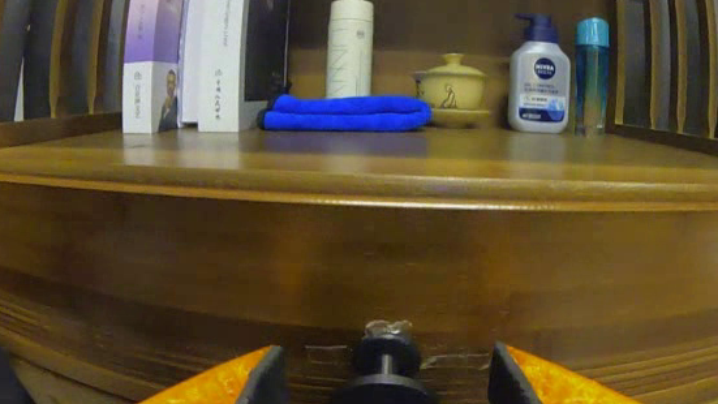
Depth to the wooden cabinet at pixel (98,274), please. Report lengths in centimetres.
17.5
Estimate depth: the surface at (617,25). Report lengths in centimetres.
40.9
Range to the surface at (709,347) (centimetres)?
16.0
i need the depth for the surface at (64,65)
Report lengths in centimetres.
26.3
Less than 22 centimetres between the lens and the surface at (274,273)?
yes
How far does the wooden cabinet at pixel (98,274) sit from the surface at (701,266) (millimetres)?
285
